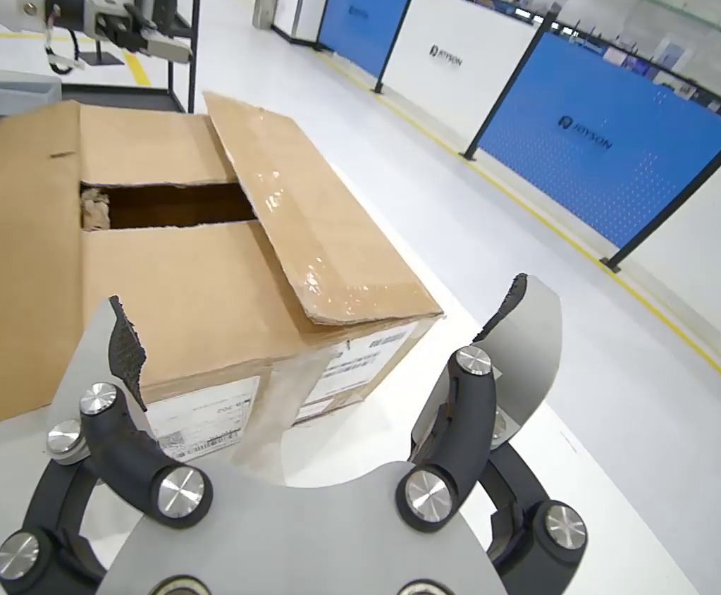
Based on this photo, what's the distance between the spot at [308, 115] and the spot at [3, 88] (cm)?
Close to 182 centimetres.
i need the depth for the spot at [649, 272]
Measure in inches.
I'd say 94 inches.
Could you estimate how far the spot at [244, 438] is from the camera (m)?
Estimated at 0.28 metres.
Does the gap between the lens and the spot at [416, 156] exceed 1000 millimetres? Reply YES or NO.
YES
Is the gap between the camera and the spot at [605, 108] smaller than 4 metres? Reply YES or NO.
YES
